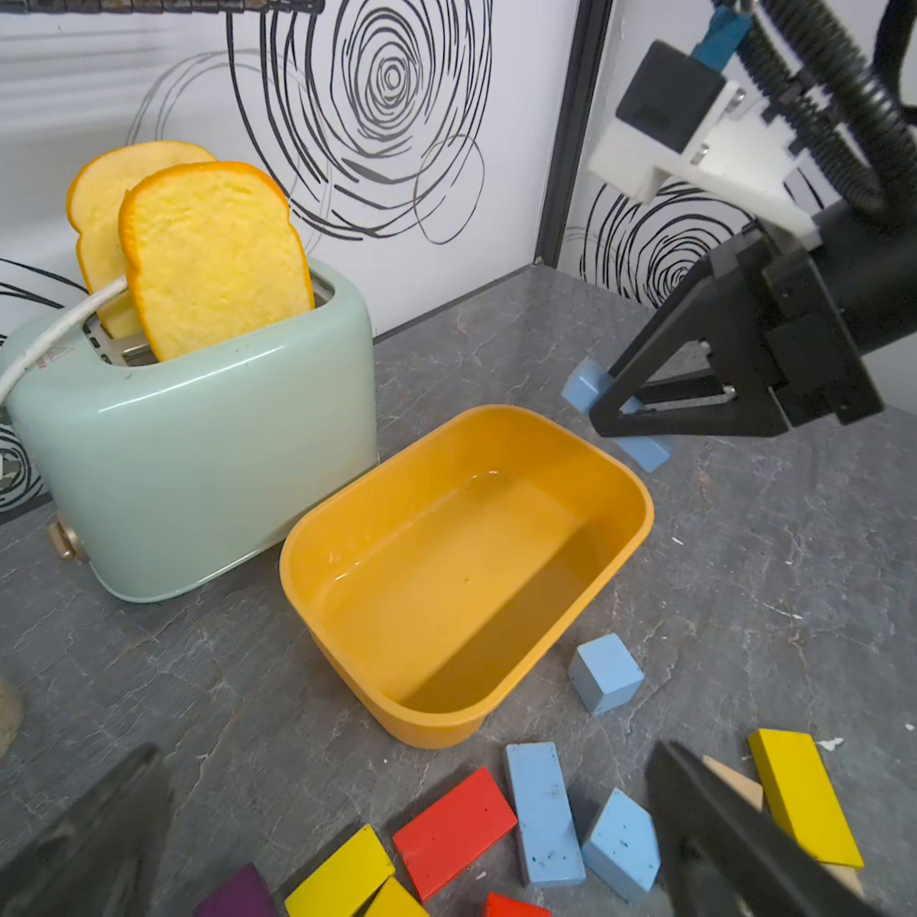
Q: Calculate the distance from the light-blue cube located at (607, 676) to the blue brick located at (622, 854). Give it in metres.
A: 0.084 m.
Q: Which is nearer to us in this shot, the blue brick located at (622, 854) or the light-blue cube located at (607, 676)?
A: The blue brick.
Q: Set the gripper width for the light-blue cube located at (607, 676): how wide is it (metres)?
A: 0.039 m.
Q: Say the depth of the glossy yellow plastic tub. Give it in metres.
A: 0.389 m.
